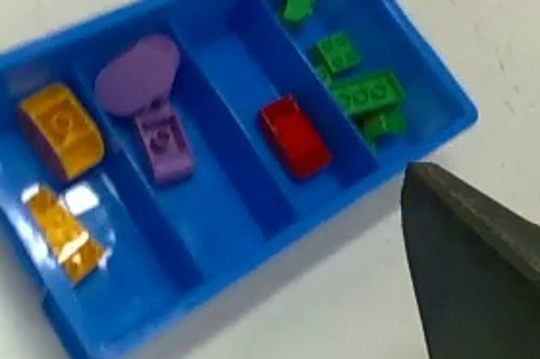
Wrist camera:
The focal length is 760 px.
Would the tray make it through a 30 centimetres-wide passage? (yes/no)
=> yes
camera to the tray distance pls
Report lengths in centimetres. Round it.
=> 50 centimetres
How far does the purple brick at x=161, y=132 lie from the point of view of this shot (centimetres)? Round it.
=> 56 centimetres
